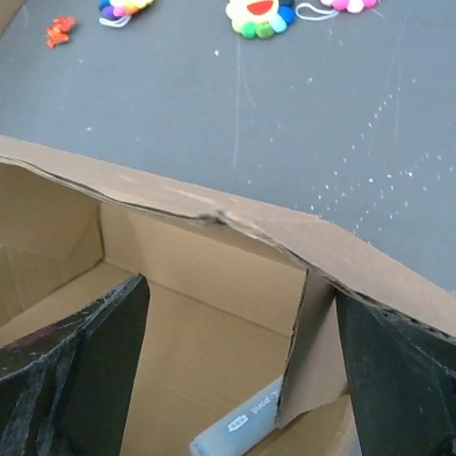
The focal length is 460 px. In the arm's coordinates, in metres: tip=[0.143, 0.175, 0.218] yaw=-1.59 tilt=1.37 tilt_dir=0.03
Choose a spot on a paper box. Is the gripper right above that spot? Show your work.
Paper box: pixel (246, 275)
Going straight down, the gripper lands at: (310, 384)
Error right in the image ≈ -0.035 m
Error up in the image ≈ 0.067 m
Image right, in the arm's axes = (cos(yaw), sin(yaw)) = (cos(-1.59), sin(-1.59)) = (-0.019, -1.000)
Image up, in the arm's axes = (-sin(yaw), cos(yaw)) = (1.000, -0.019)
Move = error right × image right + error up × image up = -0.035 × (-0.019, -1.000) + 0.067 × (1.000, -0.019) = (0.068, 0.034) m
New position = tip + move = (0.143, 0.175) + (0.068, 0.034) = (0.211, 0.209) m
Length of the move = √(0.068² + 0.034²) = 0.076 m
Lined up (within 0.02 m)? 0.076 ≥ 0.02, so no
